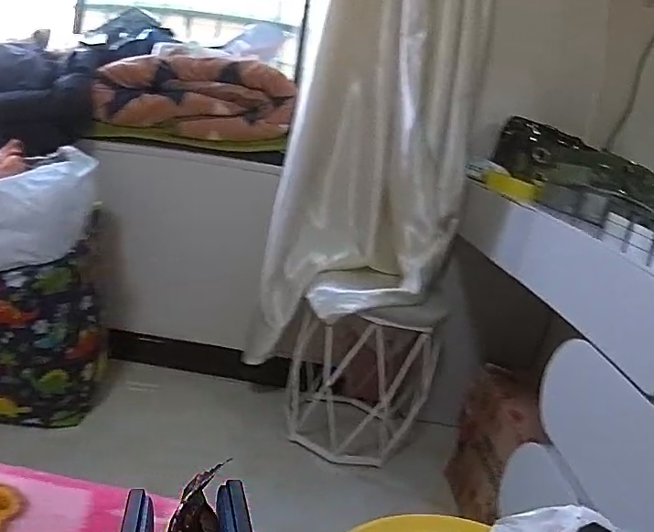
Prompt: Find the distance between pixel [198, 421] and the camera. Give it in centimeters. Just the number.
Response: 138.6

Prompt: Find the distance between pixel [216, 444] and the camera. Give it in centimeters. Just the number.
Response: 132.2

Prompt: Find the distance between pixel [101, 298] and the camera. Give it in centimeters. Just the number.
Response: 130.1

Prompt: Find the distance between pixel [575, 274] and the camera. Give it in centimeters. Just the number.
Response: 89.1

